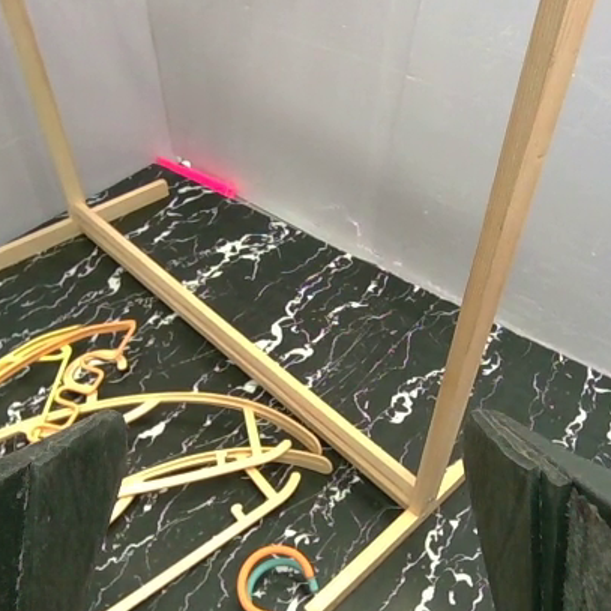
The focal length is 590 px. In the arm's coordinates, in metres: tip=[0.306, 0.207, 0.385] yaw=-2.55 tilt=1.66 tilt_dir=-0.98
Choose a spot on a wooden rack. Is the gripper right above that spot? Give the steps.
Wooden rack: pixel (497, 239)
Spot straight below the gripper: below the image
Gap right in the image ≈ 0.098 m
Gap up in the image ≈ 0.155 m
Image right, in the arm's axes = (cos(yaw), sin(yaw)) = (cos(-2.55), sin(-2.55)) = (-0.830, -0.558)
Image up, in the arm's axes = (-sin(yaw), cos(yaw)) = (0.558, -0.830)
Move = gap right * image right + gap up * image up = 0.098 * (-0.830, -0.558) + 0.155 * (0.558, -0.830) = (0.005, -0.183) m
New position = tip + move = (0.306, 0.207) + (0.005, -0.183) = (0.311, 0.024) m
Length of the move = sqrt(0.005^2 + (-0.183)^2) = 0.183 m
Lined up (within 0.02 m)? 0.183 >= 0.02, so no
